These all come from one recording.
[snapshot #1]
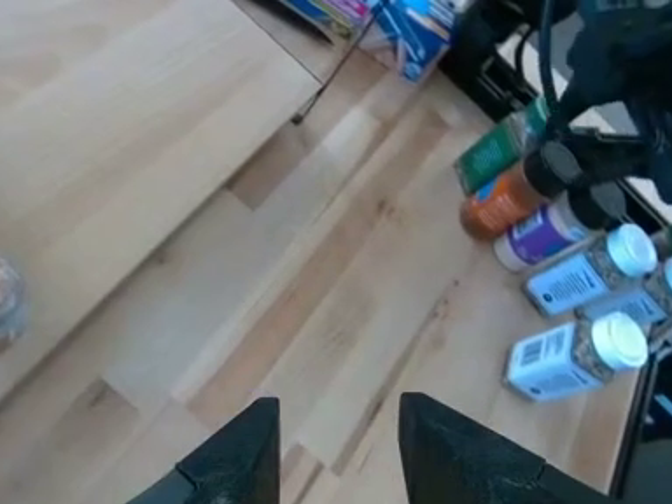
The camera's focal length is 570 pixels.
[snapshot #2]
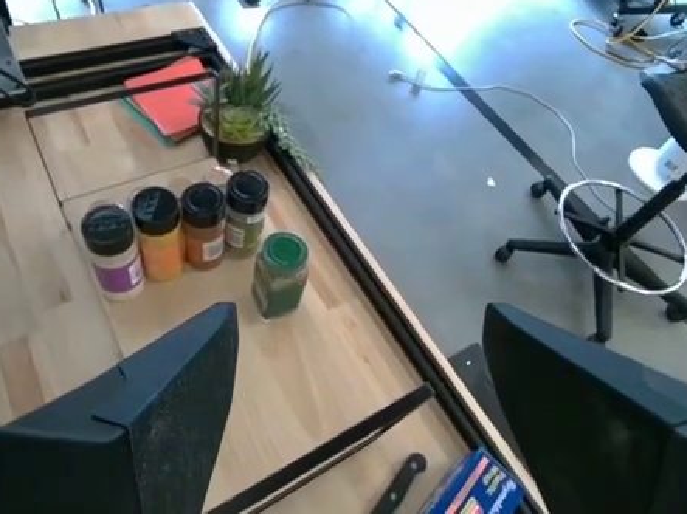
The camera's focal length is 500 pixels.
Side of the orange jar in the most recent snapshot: left.
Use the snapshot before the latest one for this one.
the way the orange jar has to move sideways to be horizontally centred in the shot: left.
